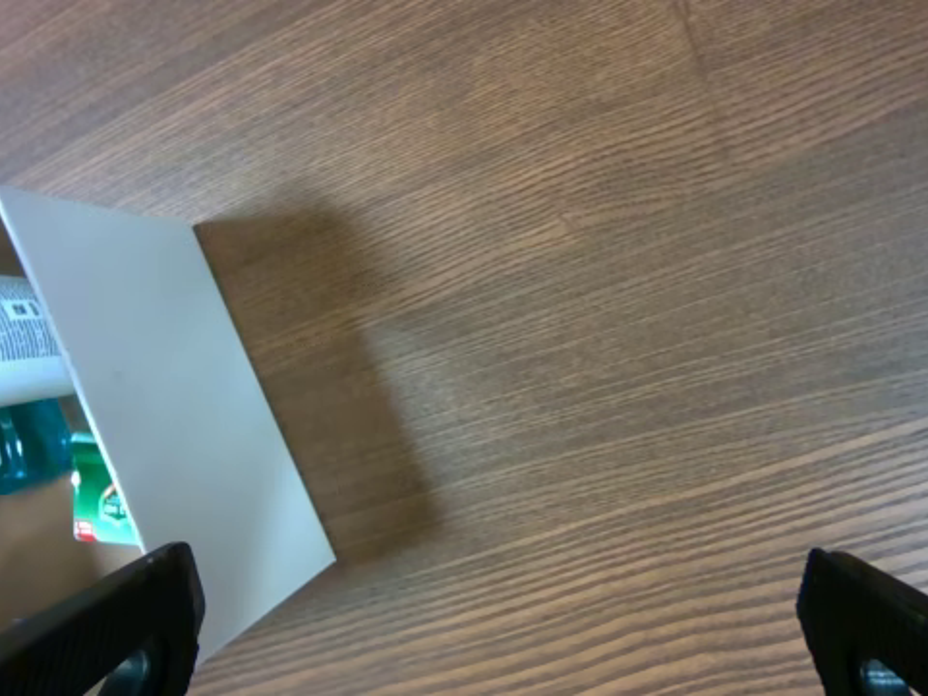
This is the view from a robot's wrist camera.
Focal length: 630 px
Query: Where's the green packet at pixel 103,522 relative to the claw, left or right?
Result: left
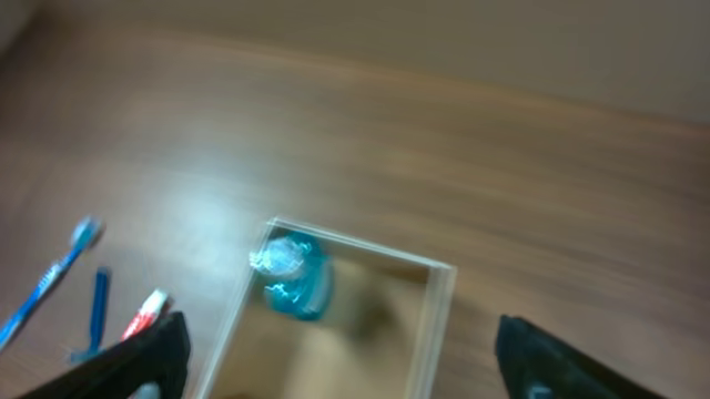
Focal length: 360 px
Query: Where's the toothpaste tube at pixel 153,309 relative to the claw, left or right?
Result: left
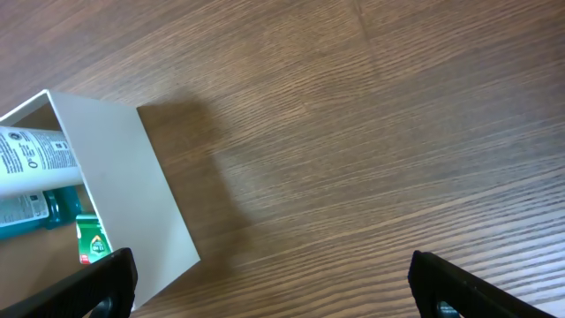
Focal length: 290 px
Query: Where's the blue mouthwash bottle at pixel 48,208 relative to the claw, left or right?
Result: left
